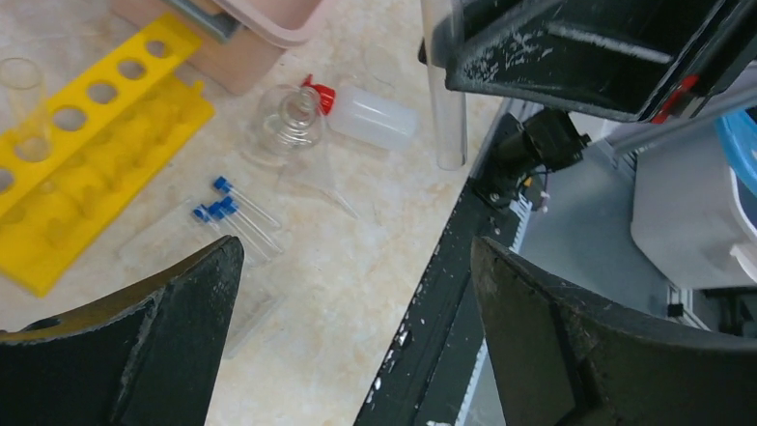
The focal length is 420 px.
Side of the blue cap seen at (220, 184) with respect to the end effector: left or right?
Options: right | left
left

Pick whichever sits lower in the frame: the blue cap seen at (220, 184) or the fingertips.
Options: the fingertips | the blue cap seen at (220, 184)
the fingertips

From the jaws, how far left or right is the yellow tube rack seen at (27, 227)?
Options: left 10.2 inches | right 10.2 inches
left 10.2 inches

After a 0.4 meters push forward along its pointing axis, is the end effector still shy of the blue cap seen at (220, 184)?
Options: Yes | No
No

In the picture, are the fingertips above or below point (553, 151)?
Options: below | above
below

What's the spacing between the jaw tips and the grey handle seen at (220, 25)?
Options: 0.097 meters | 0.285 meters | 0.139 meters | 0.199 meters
0.285 meters

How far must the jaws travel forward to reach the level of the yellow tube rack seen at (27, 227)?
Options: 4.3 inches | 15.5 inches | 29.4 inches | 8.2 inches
4.3 inches

